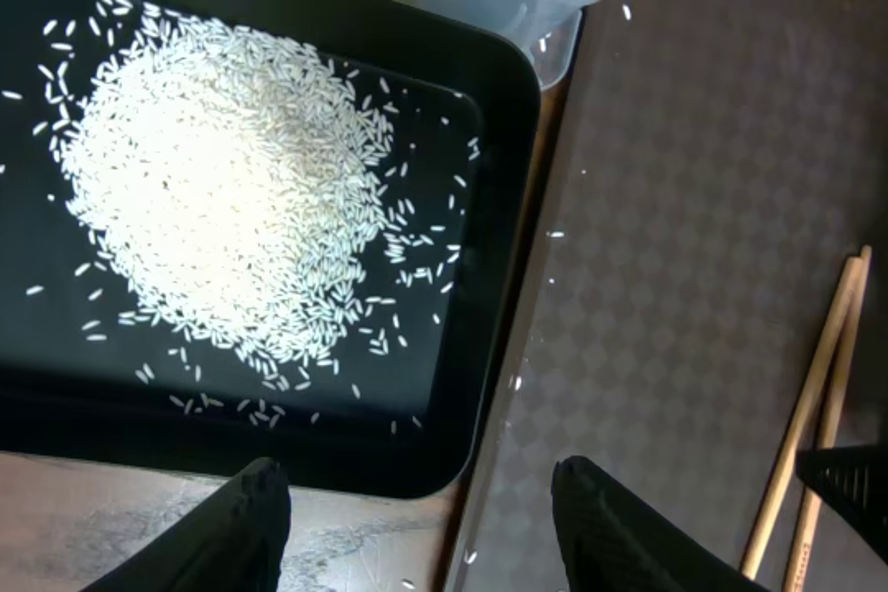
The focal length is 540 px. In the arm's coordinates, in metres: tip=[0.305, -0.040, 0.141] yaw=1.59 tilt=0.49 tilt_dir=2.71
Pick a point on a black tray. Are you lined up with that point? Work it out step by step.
Black tray: pixel (5, 385)
Going straight down, the gripper lands at: (339, 365)
Offset right in the picture ≈ -0.135 m
Offset up in the picture ≈ -0.004 m
Picture right, in the arm's axes = (cos(yaw), sin(yaw)) = (cos(1.59), sin(1.59)) = (-0.019, 1.000)
Picture up, in the arm's axes = (-sin(yaw), cos(yaw)) = (-1.000, -0.019)
Move = offset right × picture right + offset up × picture up = -0.135 × (-0.019, 1.000) + (-0.004) × (-1.000, -0.019) = (0.007, -0.135) m
Goal = tip + move = (0.305, -0.040) + (0.007, -0.135) = (0.312, -0.175) m
Length of the move = √(0.007² + (-0.135)²) = 0.135 m
Lined up (within 0.02 m)? 0.135 ≥ 0.02, so no
